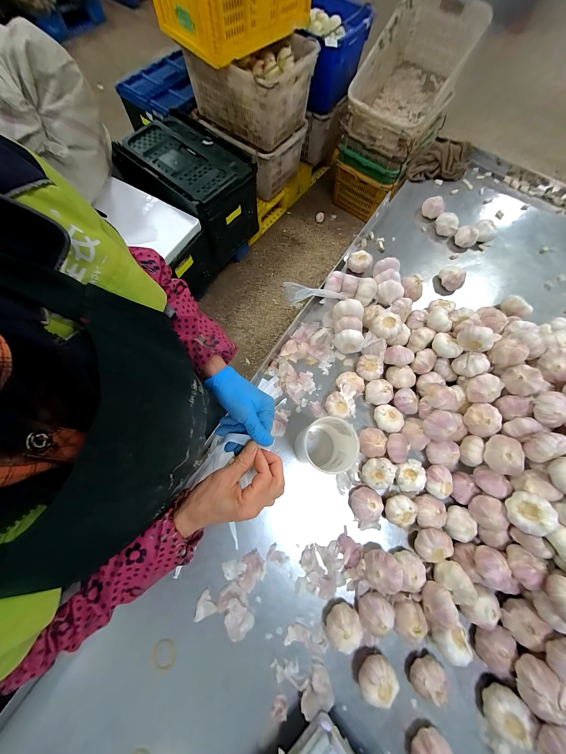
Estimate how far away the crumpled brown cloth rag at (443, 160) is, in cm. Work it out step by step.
Opposite edges: (411, 161), (469, 161)
True span: about 18.0 cm
Span in the image = 469 - 411 = 58 px
Focal length: about 250 px
Depth = focal length * true span / span in the image = 250 * 18.0 / 58 = 77.6 cm
